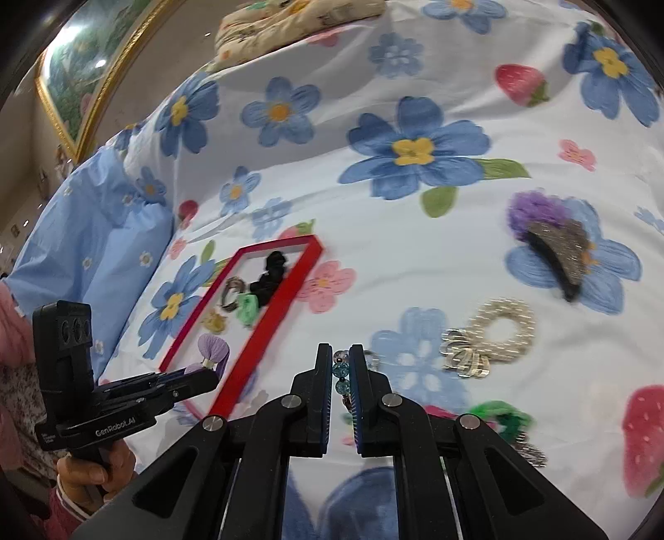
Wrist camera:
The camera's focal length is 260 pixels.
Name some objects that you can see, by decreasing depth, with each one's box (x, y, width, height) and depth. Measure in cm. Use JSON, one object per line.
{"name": "black scrunchie", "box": [249, 251, 37, 57], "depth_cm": 35.1}
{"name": "green hair tie", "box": [235, 293, 24, 33], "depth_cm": 34.4}
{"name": "red box", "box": [159, 235, 164, 182], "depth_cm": 27.5}
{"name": "pearl bracelet", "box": [440, 298, 95, 80], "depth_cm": 18.8}
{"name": "green hair tie", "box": [468, 400, 65, 44], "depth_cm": 12.5}

